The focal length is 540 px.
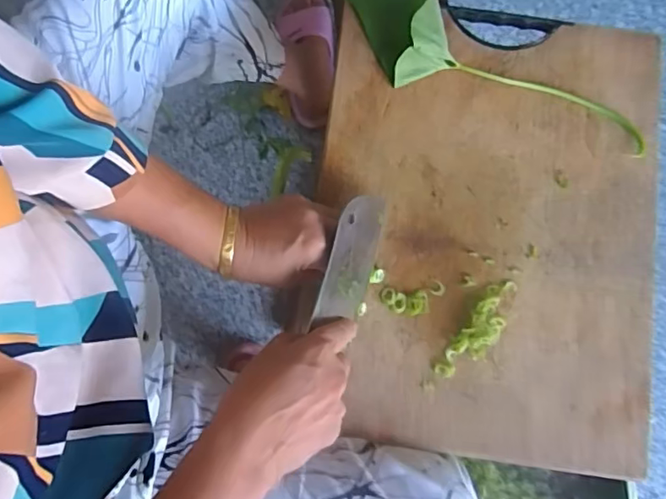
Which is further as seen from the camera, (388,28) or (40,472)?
(388,28)

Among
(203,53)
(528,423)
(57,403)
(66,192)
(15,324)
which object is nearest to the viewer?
(15,324)

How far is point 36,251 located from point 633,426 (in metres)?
0.481

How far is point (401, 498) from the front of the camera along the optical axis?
16.63 inches

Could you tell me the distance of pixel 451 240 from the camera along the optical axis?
0.489 meters

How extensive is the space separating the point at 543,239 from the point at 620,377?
0.131 m

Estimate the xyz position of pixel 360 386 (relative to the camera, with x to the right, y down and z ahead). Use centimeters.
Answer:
(2.2, 11.5, 47.0)

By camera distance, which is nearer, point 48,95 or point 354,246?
point 48,95

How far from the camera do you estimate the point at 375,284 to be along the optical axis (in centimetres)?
47.8

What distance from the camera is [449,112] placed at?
50.2 cm

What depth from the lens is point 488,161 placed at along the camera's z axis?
50.2 centimetres

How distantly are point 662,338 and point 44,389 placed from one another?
35.61 inches

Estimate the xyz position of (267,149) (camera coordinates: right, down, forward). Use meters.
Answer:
(-0.109, -0.167, 0.880)

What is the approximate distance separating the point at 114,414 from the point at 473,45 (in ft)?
1.423

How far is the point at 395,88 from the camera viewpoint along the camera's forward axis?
494mm

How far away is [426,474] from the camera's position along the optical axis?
44.1 centimetres

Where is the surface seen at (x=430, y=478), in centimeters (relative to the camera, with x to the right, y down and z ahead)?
(7.3, 17.5, 43.8)

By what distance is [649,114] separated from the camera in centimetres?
52.7

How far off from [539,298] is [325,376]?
231 millimetres

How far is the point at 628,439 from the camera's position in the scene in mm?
486

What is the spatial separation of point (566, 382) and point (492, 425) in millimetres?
74

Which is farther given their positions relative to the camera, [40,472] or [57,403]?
[57,403]

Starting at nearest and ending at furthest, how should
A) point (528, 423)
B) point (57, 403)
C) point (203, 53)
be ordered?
point (57, 403), point (528, 423), point (203, 53)
